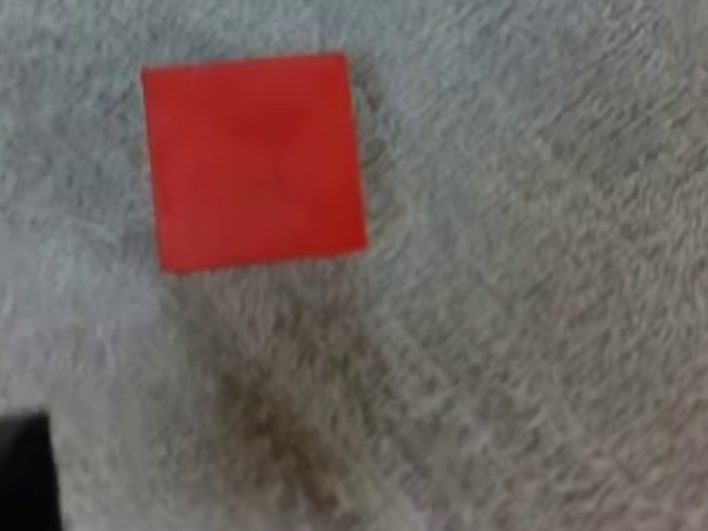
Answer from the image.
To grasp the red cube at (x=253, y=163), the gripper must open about 3.7 centimeters.
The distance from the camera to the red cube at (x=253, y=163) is 19.2 centimeters.
